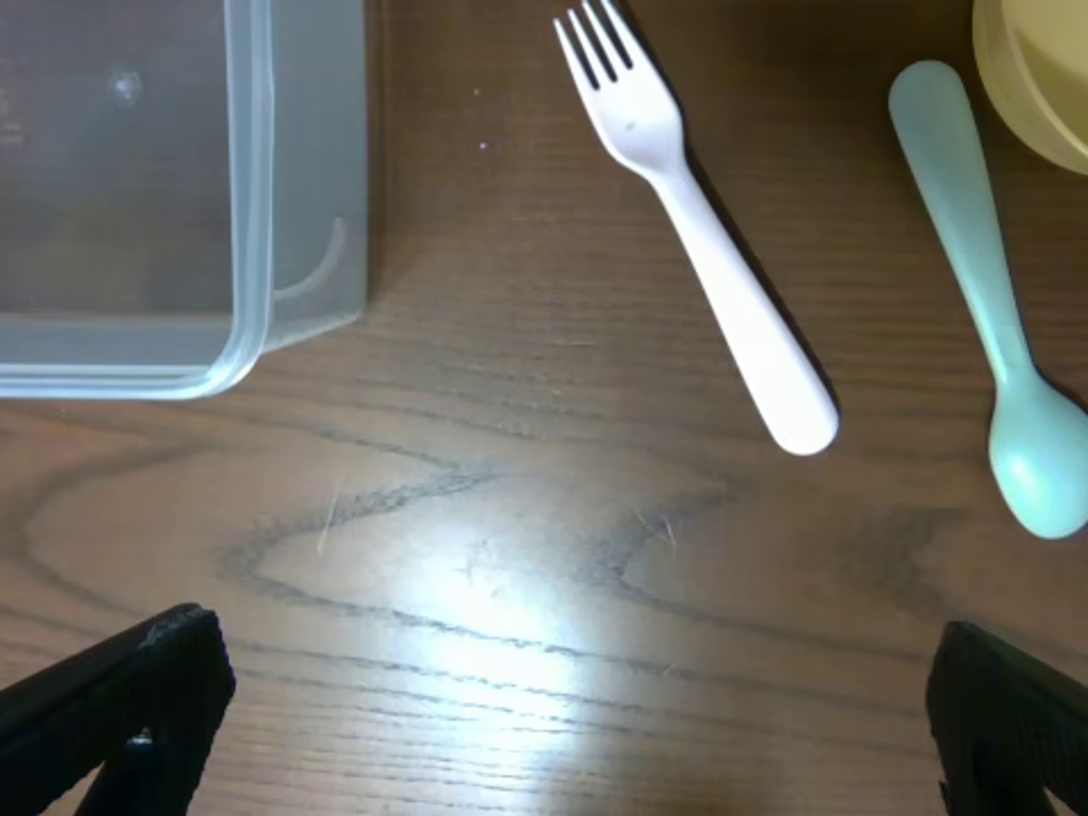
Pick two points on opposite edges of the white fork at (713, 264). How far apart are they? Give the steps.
True size ≈ 14.3 cm
Opposite edges: (608, 63), (812, 452)
Size in the image = sqrt((812 - 608)^2 + (452 - 63)^2) = 439 px
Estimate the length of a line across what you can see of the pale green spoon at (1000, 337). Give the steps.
True size ≈ 15.6 cm
Opposite edges: (899, 78), (1076, 529)
Size in the image = sqrt((1076 - 899)^2 + (529 - 78)^2) = 484 px
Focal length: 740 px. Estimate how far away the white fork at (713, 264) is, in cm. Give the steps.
Depth = focal length * true size / size in the image = 740 * 14.3 / 439 = 24.1 cm
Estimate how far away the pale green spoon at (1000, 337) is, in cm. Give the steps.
Depth = focal length * true size / size in the image = 740 * 15.6 / 484 = 23.9 cm
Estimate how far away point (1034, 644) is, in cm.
25.4
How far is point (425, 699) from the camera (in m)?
0.281
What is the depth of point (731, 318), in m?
0.241
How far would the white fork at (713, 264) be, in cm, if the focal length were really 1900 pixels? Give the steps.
Depth = focal length * true size / size in the image = 1900 * 14.3 / 439 = 61.9 cm
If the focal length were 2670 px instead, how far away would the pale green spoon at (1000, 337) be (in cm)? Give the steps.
Depth = focal length * true size / size in the image = 2670 * 15.6 / 484 = 86.1 cm
